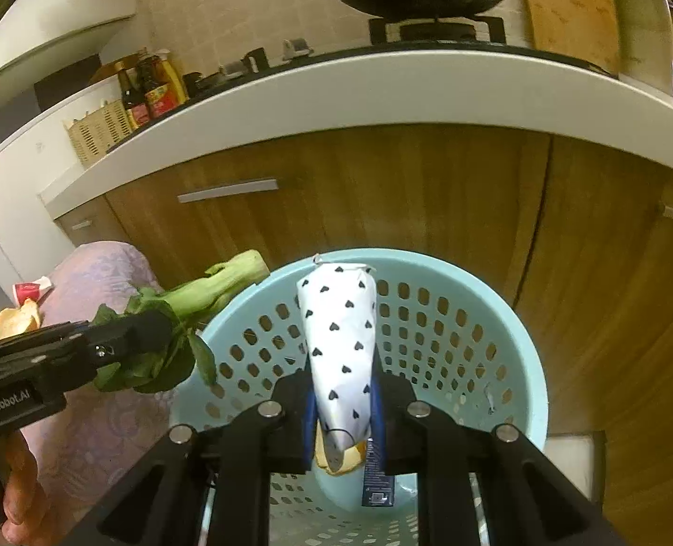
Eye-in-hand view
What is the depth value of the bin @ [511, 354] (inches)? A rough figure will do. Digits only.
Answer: 7
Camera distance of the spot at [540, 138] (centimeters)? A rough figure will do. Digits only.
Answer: 15
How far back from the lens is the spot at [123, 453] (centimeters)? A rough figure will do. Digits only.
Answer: 15
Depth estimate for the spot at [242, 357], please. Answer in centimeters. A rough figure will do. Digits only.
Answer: 26
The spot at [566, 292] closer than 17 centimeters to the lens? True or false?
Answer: false
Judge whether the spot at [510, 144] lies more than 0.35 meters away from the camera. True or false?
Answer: false
